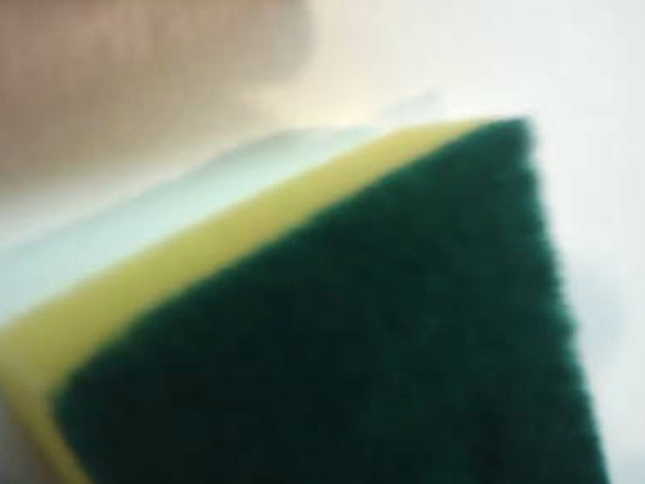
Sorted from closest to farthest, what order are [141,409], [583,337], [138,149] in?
[141,409] → [138,149] → [583,337]

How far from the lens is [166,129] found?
0.10m

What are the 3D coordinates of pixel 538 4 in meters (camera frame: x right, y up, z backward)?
(0.040, 0.043, -0.142)

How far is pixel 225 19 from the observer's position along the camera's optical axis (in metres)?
0.11

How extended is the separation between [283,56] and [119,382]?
2.19 inches

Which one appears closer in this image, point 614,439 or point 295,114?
point 295,114

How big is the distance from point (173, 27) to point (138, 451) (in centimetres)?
5.5

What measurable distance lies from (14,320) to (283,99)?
0.05 meters

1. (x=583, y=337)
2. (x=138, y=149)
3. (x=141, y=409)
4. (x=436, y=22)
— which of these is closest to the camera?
(x=141, y=409)

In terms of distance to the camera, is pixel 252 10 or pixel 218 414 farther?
pixel 252 10

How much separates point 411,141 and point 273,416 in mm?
54

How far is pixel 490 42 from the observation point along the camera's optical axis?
0.446 ft

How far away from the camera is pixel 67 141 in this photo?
9.6 cm

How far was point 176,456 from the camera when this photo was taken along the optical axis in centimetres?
8.1

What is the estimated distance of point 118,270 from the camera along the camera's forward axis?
0.323 ft

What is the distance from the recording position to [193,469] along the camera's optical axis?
0.270 feet

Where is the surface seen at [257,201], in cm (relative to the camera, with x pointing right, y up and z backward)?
(-0.9, 0.6, -10.9)

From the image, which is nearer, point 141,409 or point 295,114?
point 141,409

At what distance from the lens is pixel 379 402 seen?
9.4 centimetres

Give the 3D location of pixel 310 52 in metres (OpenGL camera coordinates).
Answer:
(-0.002, 0.028, -0.115)

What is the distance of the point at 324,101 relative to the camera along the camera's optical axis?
4.59 inches

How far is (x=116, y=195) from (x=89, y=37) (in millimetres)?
19

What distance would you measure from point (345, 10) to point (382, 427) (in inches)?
2.49
